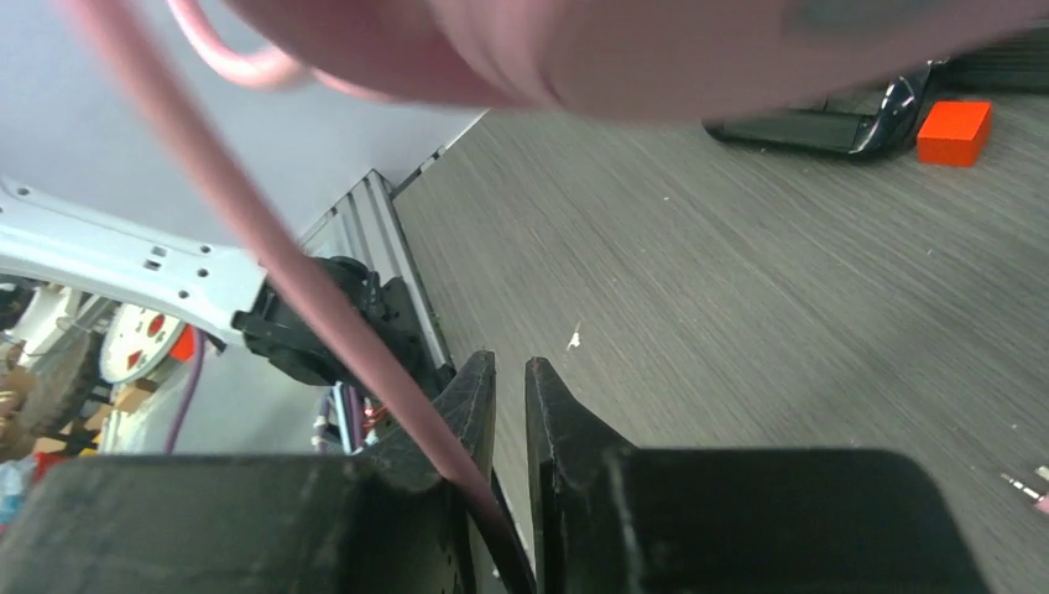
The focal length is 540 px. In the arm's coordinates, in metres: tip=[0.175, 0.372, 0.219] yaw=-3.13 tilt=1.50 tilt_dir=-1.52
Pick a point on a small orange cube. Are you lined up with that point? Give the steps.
Small orange cube: at (955, 129)
Going straight down, the gripper lands at: (712, 515)
Error right in the picture ≈ 0.177 m
Error up in the picture ≈ 0.167 m
Picture right, in the arm's axes = (cos(yaw), sin(yaw)) = (cos(-3.13), sin(-3.13)) = (-1.000, -0.012)
Picture up, in the arm's axes = (-sin(yaw), cos(yaw)) = (0.012, -1.000)
Move = error right × picture right + error up × picture up = 0.177 × (-1.000, -0.012) + 0.167 × (0.012, -1.000) = (-0.175, -0.169) m
Goal = tip + move = (0.175, 0.372) + (-0.175, -0.169) = (0.000, 0.203) m
Distance to move = √((-0.175)² + (-0.169)²) = 0.243 m
Lined up (within 0.02 m)? 0.243 ≥ 0.02, so no
